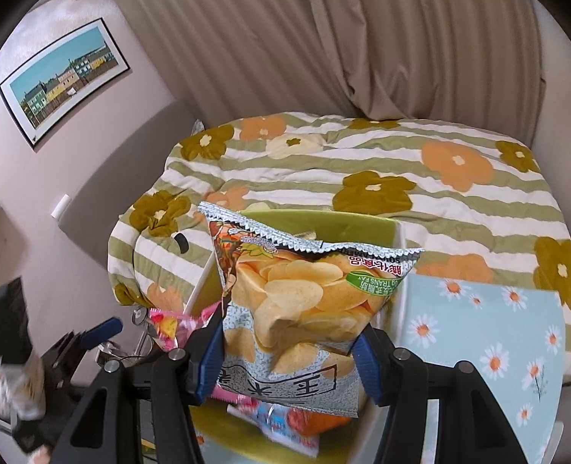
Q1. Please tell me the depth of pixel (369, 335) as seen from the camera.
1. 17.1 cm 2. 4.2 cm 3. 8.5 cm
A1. 3

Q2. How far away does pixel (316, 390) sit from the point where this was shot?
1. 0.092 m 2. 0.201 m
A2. 1

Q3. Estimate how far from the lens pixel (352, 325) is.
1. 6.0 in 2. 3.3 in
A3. 2

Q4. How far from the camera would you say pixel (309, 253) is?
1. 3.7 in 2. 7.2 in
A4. 1

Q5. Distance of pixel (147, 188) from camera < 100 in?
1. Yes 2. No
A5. 1

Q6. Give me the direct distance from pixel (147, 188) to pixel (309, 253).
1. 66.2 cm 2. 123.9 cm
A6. 2

